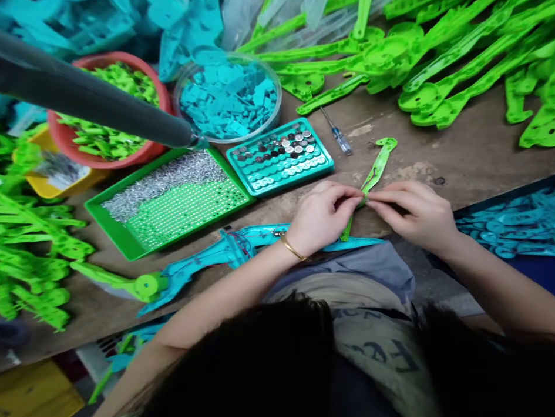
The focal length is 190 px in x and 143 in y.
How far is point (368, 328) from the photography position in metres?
0.19

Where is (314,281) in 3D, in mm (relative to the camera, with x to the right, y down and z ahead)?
(71, 181, 345)

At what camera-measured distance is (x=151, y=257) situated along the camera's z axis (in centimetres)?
40.0

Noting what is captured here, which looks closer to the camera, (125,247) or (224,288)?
(224,288)

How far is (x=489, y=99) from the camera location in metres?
0.19

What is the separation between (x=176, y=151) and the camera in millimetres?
323

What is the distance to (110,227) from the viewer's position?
0.38m

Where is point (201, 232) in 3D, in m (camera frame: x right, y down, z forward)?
(-0.123, 0.054, 0.351)

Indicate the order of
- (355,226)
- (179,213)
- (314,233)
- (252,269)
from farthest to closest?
1. (179,213)
2. (355,226)
3. (252,269)
4. (314,233)

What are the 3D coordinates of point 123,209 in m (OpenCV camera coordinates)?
(-0.257, 0.002, 0.385)

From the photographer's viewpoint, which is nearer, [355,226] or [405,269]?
[355,226]

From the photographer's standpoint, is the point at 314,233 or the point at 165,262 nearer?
the point at 314,233

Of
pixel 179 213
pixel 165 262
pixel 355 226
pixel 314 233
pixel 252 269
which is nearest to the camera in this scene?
pixel 314 233

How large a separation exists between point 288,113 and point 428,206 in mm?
262

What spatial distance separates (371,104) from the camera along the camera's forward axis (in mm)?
244

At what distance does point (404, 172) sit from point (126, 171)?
0.45 meters

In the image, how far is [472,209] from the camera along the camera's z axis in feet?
1.54

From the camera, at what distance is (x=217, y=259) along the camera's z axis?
0.34 m

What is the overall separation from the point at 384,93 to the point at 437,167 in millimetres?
155

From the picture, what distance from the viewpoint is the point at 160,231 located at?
0.37m

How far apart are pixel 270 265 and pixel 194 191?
0.22 meters

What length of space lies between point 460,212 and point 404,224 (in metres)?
0.55

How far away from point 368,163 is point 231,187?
218 millimetres
